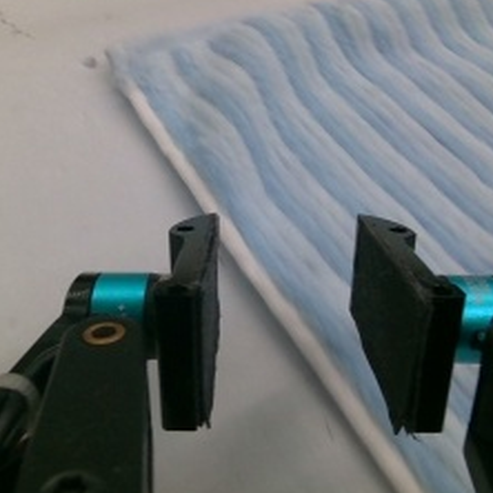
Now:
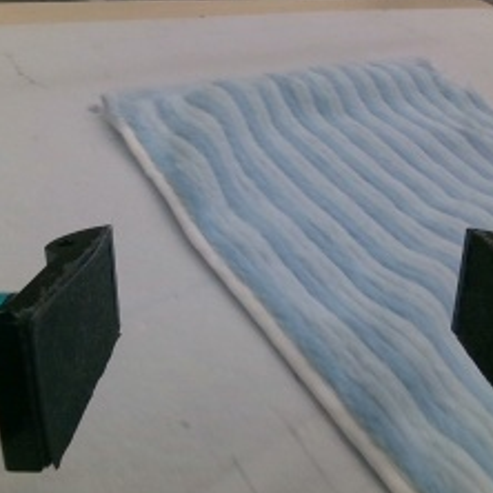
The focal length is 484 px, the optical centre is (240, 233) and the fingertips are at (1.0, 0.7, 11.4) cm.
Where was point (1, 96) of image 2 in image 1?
out of view
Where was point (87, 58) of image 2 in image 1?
out of view
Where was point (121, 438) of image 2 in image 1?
out of view
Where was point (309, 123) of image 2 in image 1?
[366, 66]
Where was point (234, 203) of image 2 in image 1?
[272, 188]
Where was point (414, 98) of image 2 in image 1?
out of view
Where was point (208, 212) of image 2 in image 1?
[242, 201]
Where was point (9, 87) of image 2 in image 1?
out of view
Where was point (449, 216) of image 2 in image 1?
out of view
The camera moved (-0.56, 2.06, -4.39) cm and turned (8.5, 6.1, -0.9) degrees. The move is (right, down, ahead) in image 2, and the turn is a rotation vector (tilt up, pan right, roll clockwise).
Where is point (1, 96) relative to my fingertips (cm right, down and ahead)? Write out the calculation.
In image 1: out of view, so can't triangulate
Depth: about 22.3 cm
Right of the camera = (x - centre x) * depth / focal length = (1 - 240) * 22.3 / 484 = -11.0 cm
Down from the camera = (y - centre y) * depth / focal length = (96 - 233) * 22.3 / 484 = -6.3 cm
From the fingertips = (right, down, depth) - fingertips = (-11.0, -6.3, 22.3) - (1.0, 0.7, 11.4) = (-12.0, -7.0, 10.9) cm
Is that point where the fingertips would close? no
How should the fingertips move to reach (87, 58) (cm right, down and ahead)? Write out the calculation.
In image 1: out of view, so can't triangulate
Depth: about 26.5 cm
Right of the camera = (x - centre x) * depth / focal length = (87 - 240) * 26.5 / 484 = -8.4 cm
Down from the camera = (y - centre y) * depth / focal length = (58 - 233) * 26.5 / 484 = -9.6 cm
From the fingertips = (right, down, depth) - fingertips = (-8.4, -9.6, 26.5) - (1.0, 0.7, 11.4) = (-9.4, -10.3, 15.1) cm
Is that point where the fingertips would close? no
